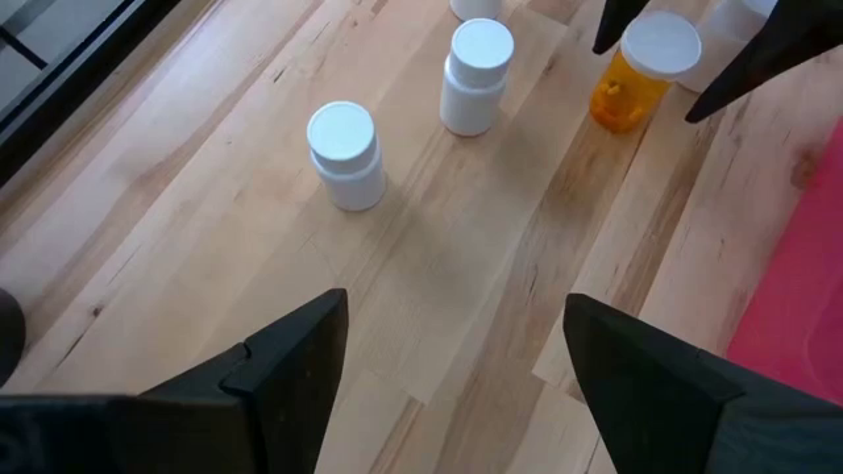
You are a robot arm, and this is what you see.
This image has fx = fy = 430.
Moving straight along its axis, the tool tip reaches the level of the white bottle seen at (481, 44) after 6.6 inches.
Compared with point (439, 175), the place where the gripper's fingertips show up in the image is lower.
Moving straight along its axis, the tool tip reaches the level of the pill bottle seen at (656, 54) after 6.8 inches.
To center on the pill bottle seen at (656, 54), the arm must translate right.
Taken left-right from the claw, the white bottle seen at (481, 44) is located 0.8 inches to the right.
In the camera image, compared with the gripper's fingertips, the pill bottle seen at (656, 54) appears higher.
